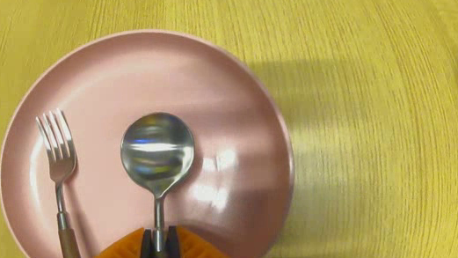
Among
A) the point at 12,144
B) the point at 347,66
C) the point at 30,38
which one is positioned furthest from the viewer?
the point at 30,38

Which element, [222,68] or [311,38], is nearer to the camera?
[222,68]

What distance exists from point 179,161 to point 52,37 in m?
0.189

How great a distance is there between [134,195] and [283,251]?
10.1cm

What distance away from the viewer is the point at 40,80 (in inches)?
6.51

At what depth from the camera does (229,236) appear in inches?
6.22

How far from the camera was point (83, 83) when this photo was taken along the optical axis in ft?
0.604

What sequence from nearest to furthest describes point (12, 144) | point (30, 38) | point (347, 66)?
point (12, 144) < point (347, 66) < point (30, 38)

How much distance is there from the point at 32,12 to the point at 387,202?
37.3 cm

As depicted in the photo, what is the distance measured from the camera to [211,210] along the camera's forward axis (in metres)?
0.165

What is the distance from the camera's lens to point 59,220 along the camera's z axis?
0.483 feet

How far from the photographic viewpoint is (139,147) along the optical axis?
5.91 inches

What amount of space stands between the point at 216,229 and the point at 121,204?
0.206 ft

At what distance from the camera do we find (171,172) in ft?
0.488

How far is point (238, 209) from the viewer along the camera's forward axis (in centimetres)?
16.3

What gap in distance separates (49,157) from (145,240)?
0.345ft

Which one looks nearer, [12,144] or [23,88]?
[12,144]

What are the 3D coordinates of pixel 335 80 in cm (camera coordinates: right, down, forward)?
(7.6, -3.8, 19.2)

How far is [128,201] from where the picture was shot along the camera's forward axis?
0.169m

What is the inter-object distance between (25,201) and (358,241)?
0.226 metres

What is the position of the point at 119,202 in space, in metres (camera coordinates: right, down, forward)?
(-0.068, 0.055, 0.169)

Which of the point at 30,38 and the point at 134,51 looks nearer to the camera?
the point at 134,51

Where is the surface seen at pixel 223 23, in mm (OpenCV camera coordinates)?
(-1, -93, 210)
